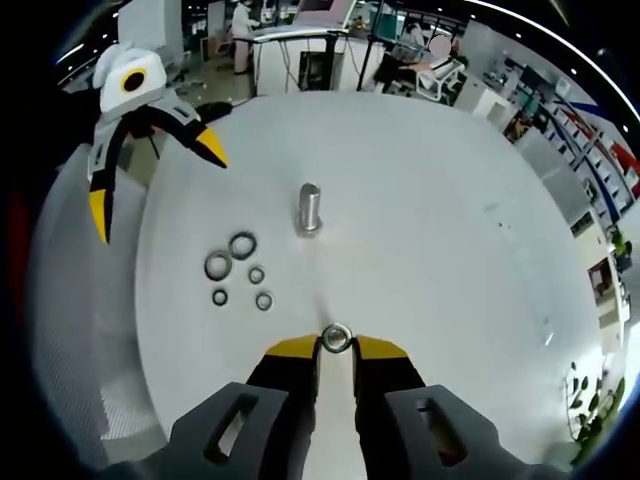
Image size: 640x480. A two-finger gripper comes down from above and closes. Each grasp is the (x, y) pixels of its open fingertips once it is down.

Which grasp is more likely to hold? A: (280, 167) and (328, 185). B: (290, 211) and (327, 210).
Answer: B

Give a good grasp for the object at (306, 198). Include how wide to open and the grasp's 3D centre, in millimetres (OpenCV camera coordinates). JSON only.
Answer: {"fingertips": [[282, 198], [337, 223]], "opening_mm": 64, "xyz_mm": [-20, -35, 214]}

